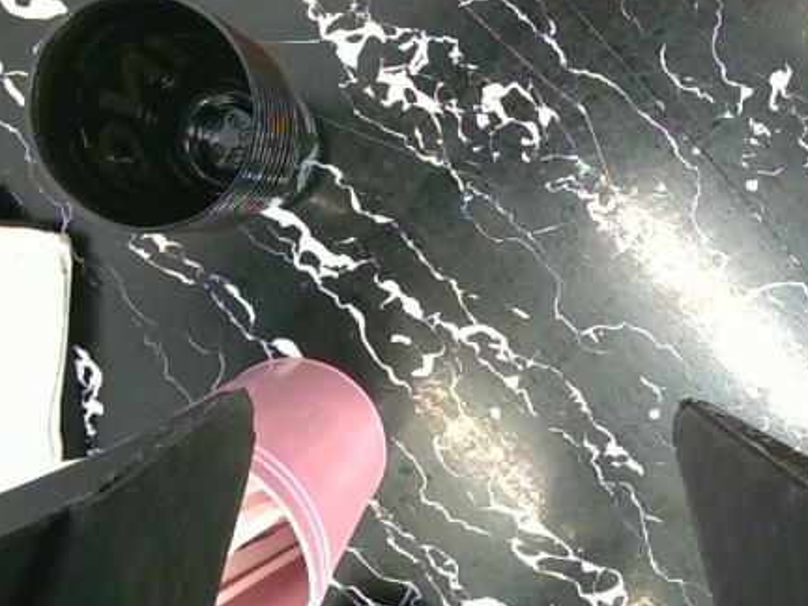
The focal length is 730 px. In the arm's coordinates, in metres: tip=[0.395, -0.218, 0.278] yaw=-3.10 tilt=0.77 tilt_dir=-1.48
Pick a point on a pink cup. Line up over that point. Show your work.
Pink cup: pixel (320, 438)
Spot straight below the gripper: (490, 307)
Gap right in the image: about -0.076 m
Gap up in the image: about -0.055 m
Image right, in the arm's axes = (cos(yaw), sin(yaw)) = (cos(-3.10), sin(-3.10)) = (-0.999, -0.042)
Image up, in the arm's axes = (-sin(yaw), cos(yaw)) = (0.042, -0.999)
Move = gap right * image right + gap up * image up = -0.076 * (-0.999, -0.042) + (-0.055) * (0.042, -0.999) = (0.074, 0.058) m
New position = tip + move = (0.395, -0.218) + (0.074, 0.058) = (0.469, -0.160) m
Length of the move = sqrt(0.074^2 + 0.058^2) = 0.094 m
Lined up to begin with (within 0.02 m)? 0.094 >= 0.02, so no
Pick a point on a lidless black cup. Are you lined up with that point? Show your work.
Lidless black cup: pixel (171, 126)
Spot straight below the gripper: (490, 307)
Gap right in the image: about -0.153 m
Gap up in the image: about 0.089 m
Image right, in the arm's axes = (cos(yaw), sin(yaw)) = (cos(-3.10), sin(-3.10)) = (-0.999, -0.042)
Image up, in the arm's axes = (-sin(yaw), cos(yaw)) = (0.042, -0.999)
Move = gap right * image right + gap up * image up = -0.153 * (-0.999, -0.042) + 0.089 * (0.042, -0.999) = (0.157, -0.082) m
New position = tip + move = (0.395, -0.218) + (0.157, -0.082) = (0.552, -0.300) m
Length of the move = sqrt(0.157^2 + (-0.082)^2) = 0.177 m
Lined up (within 0.02 m)? 0.177 >= 0.02, so no
